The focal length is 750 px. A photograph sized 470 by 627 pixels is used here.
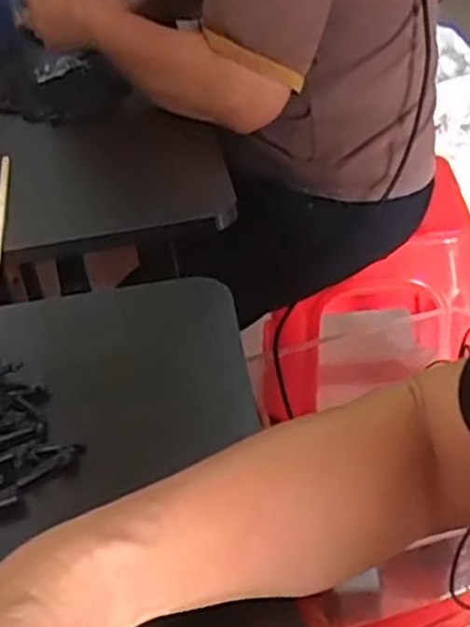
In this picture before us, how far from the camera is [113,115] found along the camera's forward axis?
32.59 inches

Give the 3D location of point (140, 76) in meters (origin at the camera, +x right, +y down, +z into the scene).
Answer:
(-0.105, -0.263, 0.836)

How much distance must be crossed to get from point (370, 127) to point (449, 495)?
67.2 cm

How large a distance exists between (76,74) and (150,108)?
18.6 centimetres

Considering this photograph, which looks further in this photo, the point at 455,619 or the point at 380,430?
the point at 455,619

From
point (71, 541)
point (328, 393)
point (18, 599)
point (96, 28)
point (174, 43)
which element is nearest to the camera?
point (18, 599)

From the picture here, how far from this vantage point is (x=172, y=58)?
0.797m

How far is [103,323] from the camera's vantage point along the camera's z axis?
20.14 inches

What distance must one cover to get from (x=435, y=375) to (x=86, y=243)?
34.4 cm

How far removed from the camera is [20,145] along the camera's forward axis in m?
0.792

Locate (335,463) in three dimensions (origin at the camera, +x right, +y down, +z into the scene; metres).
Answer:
(0.043, 0.064, 0.321)

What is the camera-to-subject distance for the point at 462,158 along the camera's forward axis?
186.0 centimetres

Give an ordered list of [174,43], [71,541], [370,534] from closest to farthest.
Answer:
[71,541]
[370,534]
[174,43]

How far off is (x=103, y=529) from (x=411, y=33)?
0.797 metres

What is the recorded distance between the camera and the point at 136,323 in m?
0.512

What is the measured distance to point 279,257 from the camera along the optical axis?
0.947 metres

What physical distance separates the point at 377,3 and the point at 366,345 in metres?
0.829

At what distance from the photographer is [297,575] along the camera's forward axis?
12.36 inches

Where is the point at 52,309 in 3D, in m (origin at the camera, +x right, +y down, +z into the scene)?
(-0.126, -0.003, 0.518)

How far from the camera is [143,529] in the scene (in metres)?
0.272

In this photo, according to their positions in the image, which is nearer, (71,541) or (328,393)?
(71,541)

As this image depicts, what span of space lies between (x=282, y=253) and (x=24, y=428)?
569mm

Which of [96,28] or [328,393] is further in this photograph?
[328,393]
